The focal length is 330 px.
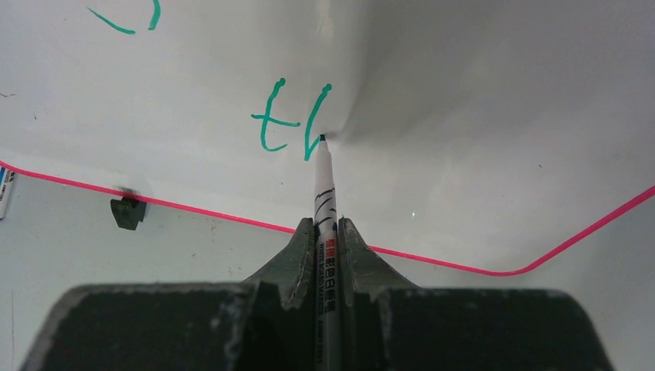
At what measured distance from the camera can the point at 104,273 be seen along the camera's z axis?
0.277 metres

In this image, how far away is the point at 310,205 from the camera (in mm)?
233

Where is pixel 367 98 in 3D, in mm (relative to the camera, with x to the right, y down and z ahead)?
(18, -42, 158)

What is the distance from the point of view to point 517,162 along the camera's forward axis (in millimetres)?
177

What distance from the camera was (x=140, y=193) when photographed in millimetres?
249

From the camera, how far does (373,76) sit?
0.149 m

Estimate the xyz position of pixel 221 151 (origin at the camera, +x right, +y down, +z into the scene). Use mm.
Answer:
(-66, -21, 201)

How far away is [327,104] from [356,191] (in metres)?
0.069

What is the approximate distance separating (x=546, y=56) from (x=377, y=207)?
0.127 meters

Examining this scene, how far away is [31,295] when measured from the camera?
27.5 cm

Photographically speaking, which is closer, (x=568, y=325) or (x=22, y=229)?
(x=568, y=325)

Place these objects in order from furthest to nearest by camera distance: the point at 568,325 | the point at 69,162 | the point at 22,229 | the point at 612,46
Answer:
the point at 22,229 > the point at 69,162 > the point at 612,46 > the point at 568,325

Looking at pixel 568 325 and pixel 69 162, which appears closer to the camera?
pixel 568 325

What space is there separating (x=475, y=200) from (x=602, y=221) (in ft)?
0.267

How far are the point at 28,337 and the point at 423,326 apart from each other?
37.9 centimetres

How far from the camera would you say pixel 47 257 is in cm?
27.2

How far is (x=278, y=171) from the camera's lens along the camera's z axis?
0.209 m
